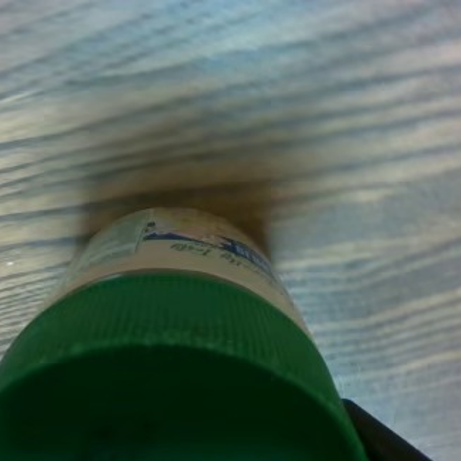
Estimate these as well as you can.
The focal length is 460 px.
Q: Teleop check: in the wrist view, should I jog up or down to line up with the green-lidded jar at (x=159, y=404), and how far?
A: 27 millimetres up.
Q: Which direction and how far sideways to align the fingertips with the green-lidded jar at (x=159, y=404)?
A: 2 millimetres to the left.
